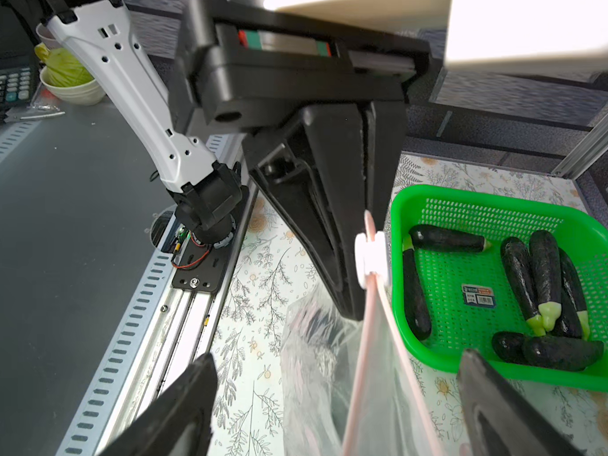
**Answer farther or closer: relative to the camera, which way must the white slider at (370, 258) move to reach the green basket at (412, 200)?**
farther

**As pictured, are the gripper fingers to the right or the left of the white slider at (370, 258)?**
left

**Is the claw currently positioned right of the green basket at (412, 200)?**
no

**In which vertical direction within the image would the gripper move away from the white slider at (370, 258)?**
down

